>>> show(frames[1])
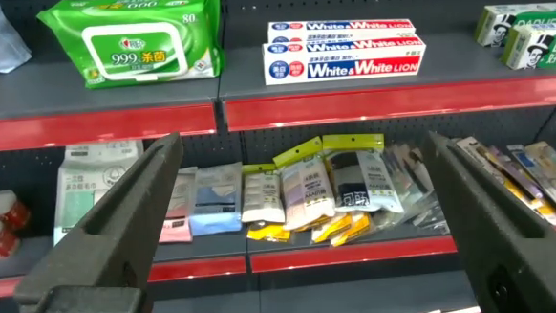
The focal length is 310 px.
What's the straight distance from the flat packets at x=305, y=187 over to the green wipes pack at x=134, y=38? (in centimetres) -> Roughly 48.7 centimeters.
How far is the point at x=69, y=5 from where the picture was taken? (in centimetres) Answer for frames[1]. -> Roughly 38.7 centimeters.
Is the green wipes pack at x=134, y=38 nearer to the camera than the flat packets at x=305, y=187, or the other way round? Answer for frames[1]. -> The green wipes pack.
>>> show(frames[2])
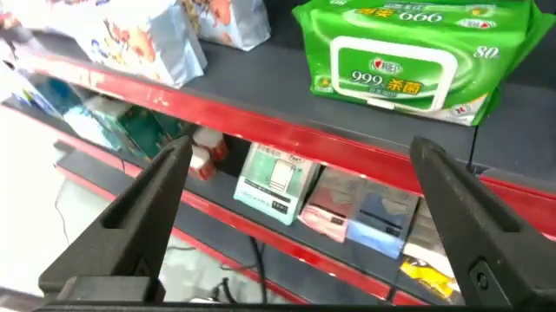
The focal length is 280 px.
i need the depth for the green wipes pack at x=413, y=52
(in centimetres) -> Roughly 25.4 centimeters.
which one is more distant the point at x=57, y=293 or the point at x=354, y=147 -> The point at x=354, y=147.
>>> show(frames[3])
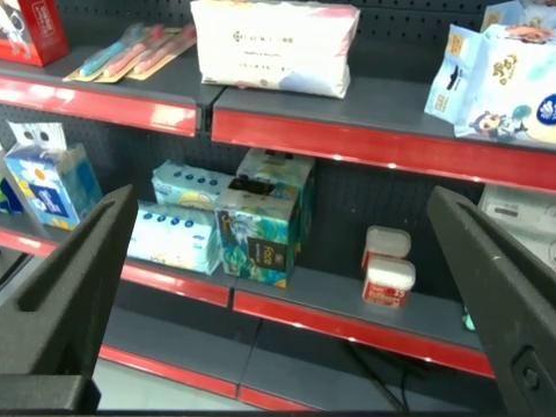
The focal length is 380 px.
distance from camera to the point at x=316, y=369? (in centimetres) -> Roughly 96.6 centimeters.
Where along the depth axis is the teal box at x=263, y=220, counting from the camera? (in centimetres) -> Roughly 63.1 centimeters.
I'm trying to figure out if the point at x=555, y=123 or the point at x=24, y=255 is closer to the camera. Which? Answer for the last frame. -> The point at x=555, y=123.
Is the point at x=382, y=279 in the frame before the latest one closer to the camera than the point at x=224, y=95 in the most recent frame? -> No.
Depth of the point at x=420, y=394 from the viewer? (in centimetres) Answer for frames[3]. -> Roughly 95.3 centimeters.
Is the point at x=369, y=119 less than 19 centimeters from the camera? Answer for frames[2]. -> No.
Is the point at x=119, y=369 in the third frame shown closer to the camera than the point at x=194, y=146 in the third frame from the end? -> No.
